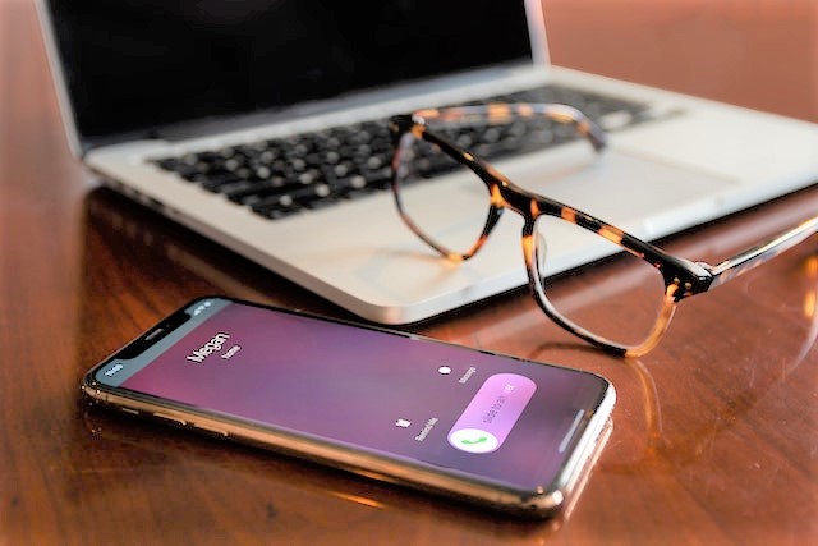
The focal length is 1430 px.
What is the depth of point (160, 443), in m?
0.42
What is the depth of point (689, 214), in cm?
55.6
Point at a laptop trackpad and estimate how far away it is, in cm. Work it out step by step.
Pixel: (624, 187)
Opposite edges: (499, 166), (718, 205)
Apparent size = √((718 - 499)² + (205 - 166)²) = 222 px
Actual size ≈ 9.2 cm
Depth = focal length · actual size / apparent size = 1430 · 9.2 / 222 = 59.3 cm
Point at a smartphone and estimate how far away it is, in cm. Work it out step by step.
Pixel: (366, 403)
Opposite edges: (97, 365), (600, 445)
Apparent size = √((600 - 97)² + (445 - 365)²) = 509 px
Actual size ≈ 15.2 cm
Depth = focal length · actual size / apparent size = 1430 · 15.2 / 509 = 42.7 cm
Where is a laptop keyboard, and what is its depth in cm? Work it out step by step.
Pixel: (368, 155)
Opposite edges: (161, 166), (644, 109)
Apparent size = √((644 - 161)² + (166 - 109)²) = 486 px
Actual size ≈ 20.7 cm
Depth = focal length · actual size / apparent size = 1430 · 20.7 / 486 = 60.9 cm
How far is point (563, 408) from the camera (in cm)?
42.1
